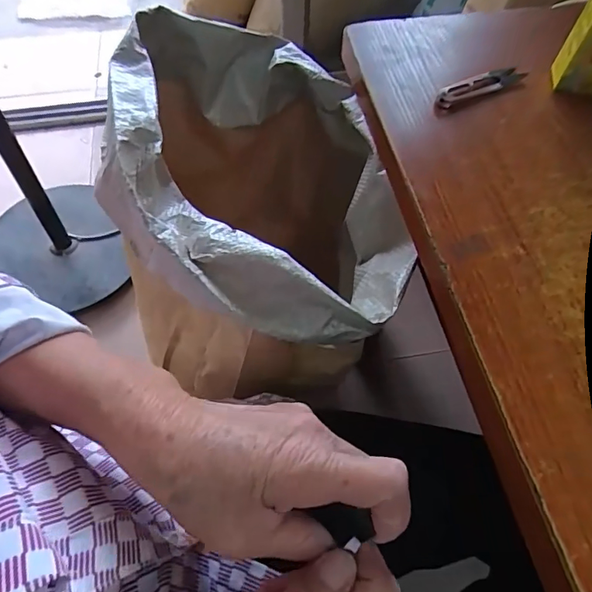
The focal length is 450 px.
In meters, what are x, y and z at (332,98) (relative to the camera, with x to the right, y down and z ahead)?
(0.039, -0.210, 0.483)

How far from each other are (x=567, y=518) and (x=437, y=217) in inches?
8.78

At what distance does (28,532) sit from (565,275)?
358 mm

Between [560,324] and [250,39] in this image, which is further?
[250,39]

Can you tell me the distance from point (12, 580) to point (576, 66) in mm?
530

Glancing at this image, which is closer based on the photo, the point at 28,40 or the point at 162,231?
the point at 162,231

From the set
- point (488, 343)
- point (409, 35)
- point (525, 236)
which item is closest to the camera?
point (488, 343)

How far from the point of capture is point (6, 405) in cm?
23.4

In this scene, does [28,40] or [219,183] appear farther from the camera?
[28,40]

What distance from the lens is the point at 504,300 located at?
32.6cm

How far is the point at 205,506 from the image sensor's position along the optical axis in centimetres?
19.7

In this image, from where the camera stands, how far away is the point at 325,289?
1.176 ft

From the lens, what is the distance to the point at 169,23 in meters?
0.483

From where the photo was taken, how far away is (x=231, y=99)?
54.7 centimetres

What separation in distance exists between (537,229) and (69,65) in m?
1.535

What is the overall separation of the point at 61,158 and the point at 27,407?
122.9cm

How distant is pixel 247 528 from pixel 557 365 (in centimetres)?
22.6

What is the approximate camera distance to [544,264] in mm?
341

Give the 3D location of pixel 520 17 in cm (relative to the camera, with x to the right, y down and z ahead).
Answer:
(24.6, -30.5, 49.6)

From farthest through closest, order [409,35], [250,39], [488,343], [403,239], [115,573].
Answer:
[250,39], [409,35], [403,239], [488,343], [115,573]

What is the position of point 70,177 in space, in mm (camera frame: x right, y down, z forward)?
(-637, -335, 1280)

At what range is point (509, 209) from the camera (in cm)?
36.1

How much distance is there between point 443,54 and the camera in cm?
47.3
